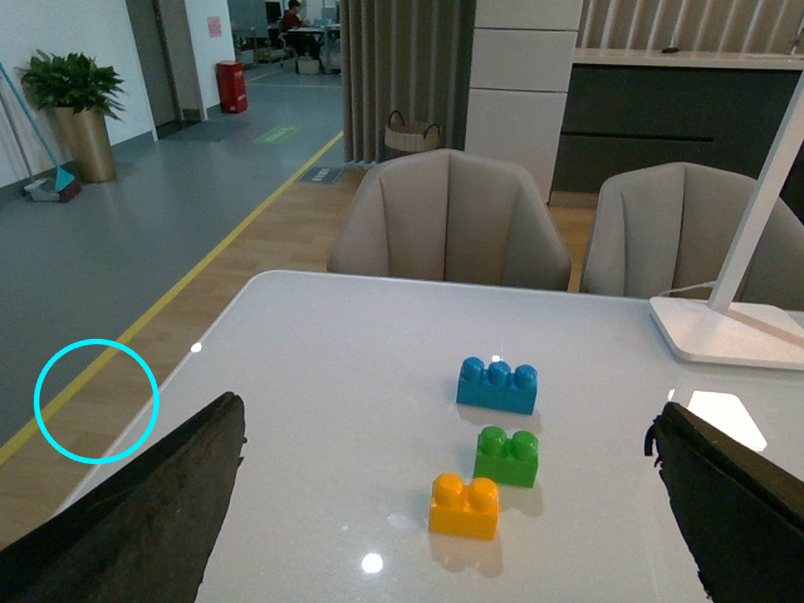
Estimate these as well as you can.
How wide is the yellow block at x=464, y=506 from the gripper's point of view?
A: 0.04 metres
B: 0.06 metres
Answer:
B
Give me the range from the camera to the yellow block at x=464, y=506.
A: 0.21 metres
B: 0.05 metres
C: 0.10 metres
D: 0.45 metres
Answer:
D
